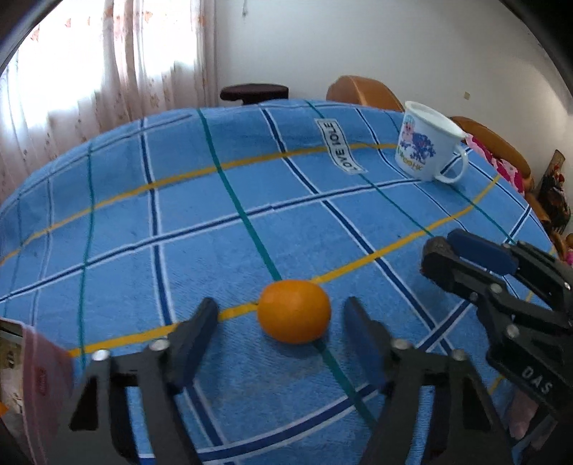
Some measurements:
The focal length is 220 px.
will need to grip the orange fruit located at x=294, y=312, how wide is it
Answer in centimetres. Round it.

4 cm

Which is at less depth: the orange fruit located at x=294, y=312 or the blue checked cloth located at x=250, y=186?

the orange fruit

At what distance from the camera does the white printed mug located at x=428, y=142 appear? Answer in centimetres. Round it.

21 cm

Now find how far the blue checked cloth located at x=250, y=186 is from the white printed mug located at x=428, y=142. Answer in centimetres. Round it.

24 cm

